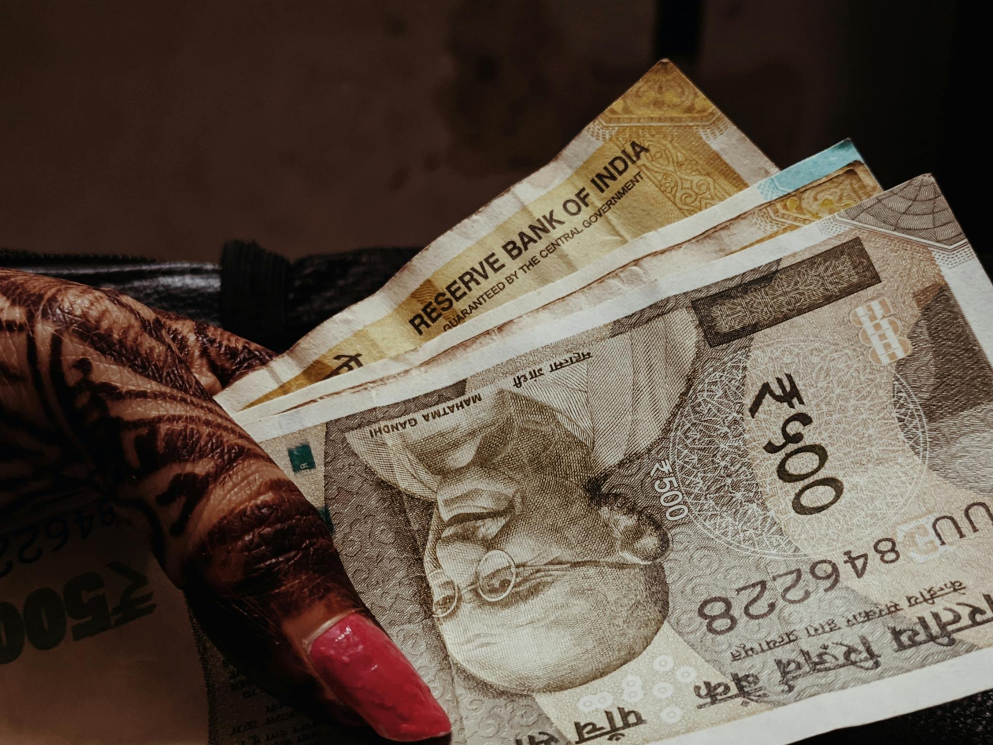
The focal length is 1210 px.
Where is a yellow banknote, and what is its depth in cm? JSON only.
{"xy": [539, 230], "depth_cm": 15.9}
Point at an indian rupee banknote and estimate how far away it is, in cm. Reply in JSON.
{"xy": [517, 590], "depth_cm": 13.2}
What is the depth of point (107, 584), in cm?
13.5
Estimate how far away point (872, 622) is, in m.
0.122
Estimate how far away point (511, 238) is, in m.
0.158
